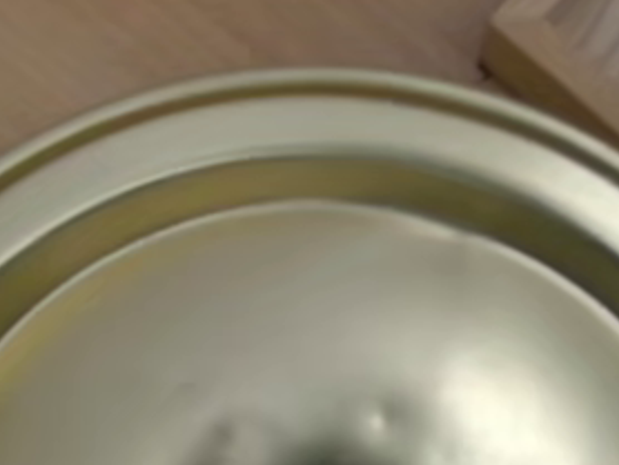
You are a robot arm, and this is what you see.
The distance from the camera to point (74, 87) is 216 mm.
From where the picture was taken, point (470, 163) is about 128 mm away.
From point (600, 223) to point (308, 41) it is 104 mm.
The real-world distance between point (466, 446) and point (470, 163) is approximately 44 mm.
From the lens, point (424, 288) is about 136 mm away.
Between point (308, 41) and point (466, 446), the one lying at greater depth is point (308, 41).
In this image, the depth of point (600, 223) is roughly 125 mm.
